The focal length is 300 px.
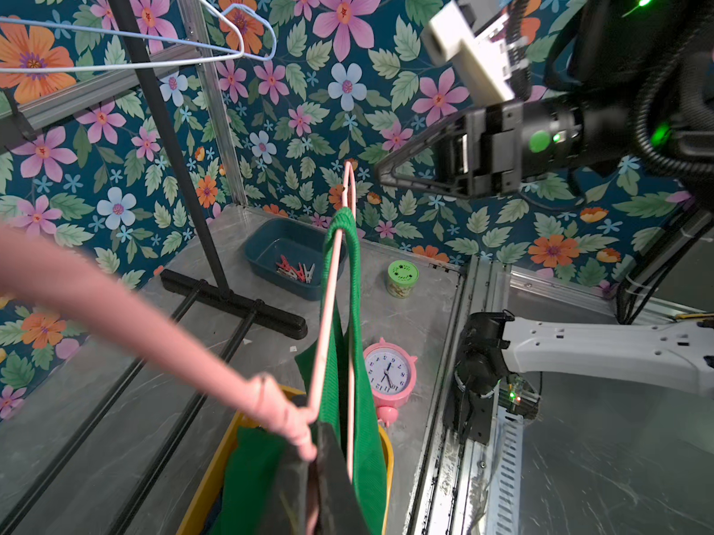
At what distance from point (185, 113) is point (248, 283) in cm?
42.9

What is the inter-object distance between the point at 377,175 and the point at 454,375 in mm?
437

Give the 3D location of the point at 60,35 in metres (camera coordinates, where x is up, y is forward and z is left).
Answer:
(0.358, 0.428, 0.487)

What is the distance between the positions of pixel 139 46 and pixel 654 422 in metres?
0.928

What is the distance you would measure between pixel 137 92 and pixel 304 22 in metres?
0.373

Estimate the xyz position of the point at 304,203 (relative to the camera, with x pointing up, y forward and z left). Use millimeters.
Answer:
(184, 906, 169)

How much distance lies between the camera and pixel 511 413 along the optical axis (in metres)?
0.562

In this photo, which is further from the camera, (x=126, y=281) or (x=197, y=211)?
(x=126, y=281)

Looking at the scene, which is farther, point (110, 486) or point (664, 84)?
point (110, 486)

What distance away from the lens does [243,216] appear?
0.912m

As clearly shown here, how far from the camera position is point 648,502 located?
0.495 meters

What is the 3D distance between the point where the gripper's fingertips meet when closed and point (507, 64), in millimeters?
290

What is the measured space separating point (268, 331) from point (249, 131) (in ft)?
1.717

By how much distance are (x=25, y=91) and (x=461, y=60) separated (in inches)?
24.93

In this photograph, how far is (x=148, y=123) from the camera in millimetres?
615

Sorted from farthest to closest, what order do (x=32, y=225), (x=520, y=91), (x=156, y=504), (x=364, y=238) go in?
(x=364, y=238)
(x=32, y=225)
(x=156, y=504)
(x=520, y=91)

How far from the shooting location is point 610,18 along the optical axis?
0.736 ft

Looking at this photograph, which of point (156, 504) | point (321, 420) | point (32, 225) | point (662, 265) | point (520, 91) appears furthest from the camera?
point (662, 265)

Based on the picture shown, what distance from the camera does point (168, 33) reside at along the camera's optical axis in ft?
1.954

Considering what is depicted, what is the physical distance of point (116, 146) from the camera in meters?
0.562

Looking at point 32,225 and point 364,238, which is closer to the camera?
point 32,225

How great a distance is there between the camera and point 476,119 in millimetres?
256

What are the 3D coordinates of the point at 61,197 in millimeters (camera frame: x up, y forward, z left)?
(123, 490, 555)

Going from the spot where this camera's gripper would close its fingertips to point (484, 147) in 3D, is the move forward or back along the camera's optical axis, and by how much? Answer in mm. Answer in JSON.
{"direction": "forward", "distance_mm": 171}

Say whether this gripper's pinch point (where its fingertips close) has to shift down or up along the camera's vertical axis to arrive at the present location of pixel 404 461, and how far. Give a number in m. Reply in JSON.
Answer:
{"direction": "down", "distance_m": 0.248}

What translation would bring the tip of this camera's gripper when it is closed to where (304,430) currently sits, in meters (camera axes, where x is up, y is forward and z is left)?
(0.011, -0.018, 0.001)

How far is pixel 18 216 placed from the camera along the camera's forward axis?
0.437 m
